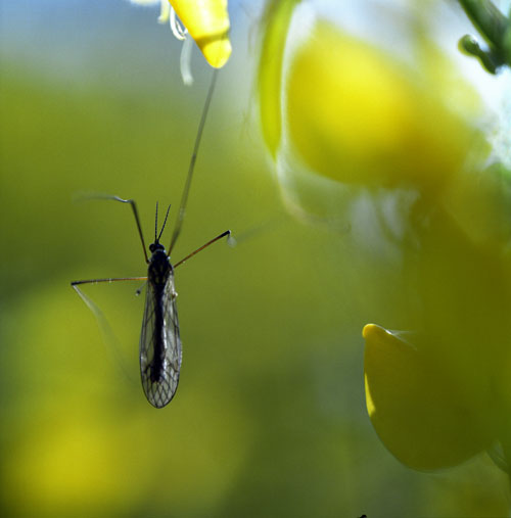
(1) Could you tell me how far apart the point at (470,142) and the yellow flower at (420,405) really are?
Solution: 2.2 centimeters
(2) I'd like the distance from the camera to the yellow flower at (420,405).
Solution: 7.5 centimeters
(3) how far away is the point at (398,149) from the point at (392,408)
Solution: 2.1 centimeters
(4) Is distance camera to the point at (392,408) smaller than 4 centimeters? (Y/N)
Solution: N
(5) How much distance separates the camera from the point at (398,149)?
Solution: 7.8 centimeters
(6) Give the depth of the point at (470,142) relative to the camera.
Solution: 7.8 centimeters
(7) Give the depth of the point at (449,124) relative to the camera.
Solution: 7.8 centimeters
